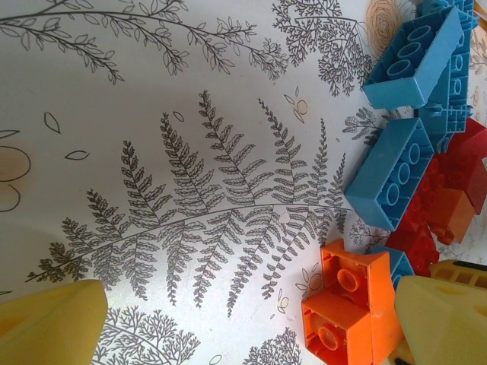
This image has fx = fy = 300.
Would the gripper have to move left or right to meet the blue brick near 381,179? right
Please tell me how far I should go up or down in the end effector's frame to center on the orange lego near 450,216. 0.036 m down
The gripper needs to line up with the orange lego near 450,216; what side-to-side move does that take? 0.137 m right
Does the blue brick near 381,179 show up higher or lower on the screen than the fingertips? higher
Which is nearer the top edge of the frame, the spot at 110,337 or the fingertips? the fingertips
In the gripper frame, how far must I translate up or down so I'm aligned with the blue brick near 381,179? 0.002 m up
